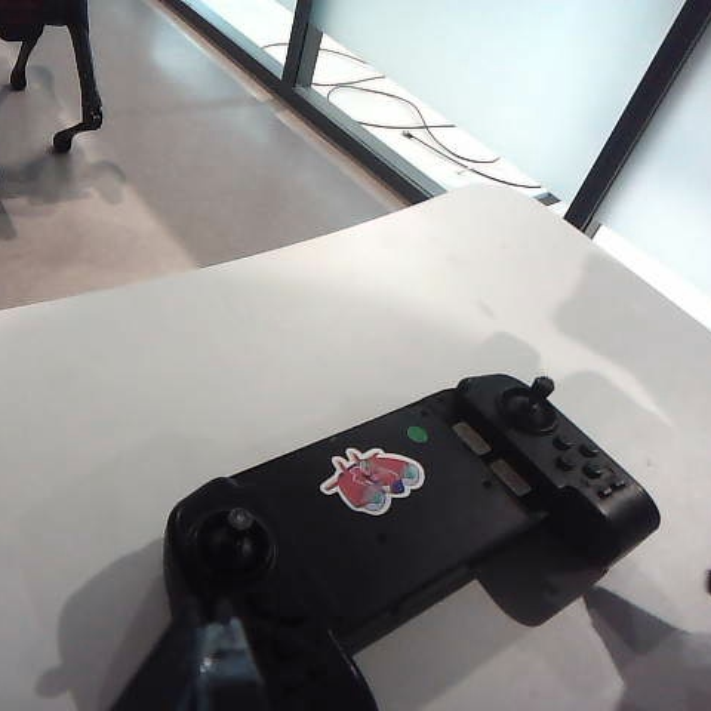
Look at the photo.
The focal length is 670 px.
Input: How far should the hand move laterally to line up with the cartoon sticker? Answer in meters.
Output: 0.055 right
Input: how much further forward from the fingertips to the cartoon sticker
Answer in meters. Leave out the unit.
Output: 0.176
